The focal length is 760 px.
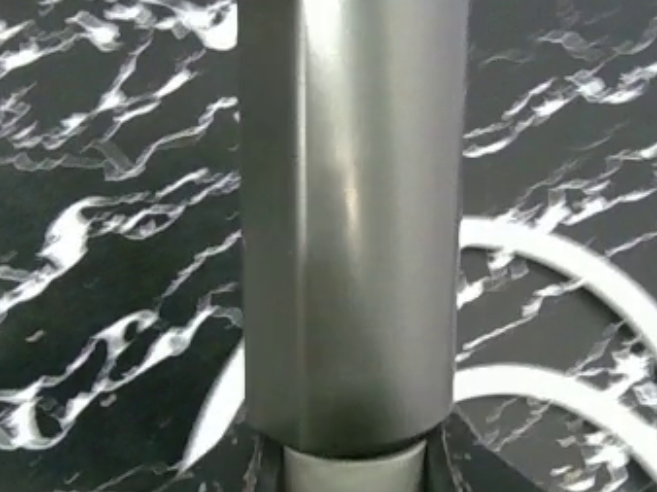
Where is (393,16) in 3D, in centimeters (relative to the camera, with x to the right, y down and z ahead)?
(0.8, -2.8, 9.3)

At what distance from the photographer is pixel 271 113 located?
3.86 inches

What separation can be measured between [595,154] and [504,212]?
0.085 metres

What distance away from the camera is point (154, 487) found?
90 mm

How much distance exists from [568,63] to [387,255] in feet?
1.378

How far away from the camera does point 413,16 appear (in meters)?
0.094

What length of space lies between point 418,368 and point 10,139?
0.284 m

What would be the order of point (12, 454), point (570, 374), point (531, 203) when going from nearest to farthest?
point (12, 454) → point (570, 374) → point (531, 203)

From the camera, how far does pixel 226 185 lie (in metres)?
0.367

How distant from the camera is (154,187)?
354 millimetres

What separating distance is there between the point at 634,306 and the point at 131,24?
0.307 metres

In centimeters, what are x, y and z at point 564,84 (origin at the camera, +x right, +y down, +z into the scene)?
(14.6, -10.0, 47.0)

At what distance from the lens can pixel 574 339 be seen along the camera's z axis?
41.4 cm

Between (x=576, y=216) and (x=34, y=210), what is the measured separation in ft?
0.958

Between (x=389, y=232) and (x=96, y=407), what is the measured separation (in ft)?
0.821

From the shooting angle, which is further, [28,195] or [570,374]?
[570,374]

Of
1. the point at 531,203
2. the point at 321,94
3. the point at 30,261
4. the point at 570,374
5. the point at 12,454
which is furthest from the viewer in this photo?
the point at 531,203

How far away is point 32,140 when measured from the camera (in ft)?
1.118

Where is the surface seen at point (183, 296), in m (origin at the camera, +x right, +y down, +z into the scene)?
(-0.064, 0.023, 0.343)

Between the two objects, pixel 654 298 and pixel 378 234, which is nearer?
pixel 378 234

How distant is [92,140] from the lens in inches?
13.80

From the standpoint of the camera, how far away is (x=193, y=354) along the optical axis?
0.337 metres

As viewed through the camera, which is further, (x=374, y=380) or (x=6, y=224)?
(x=6, y=224)
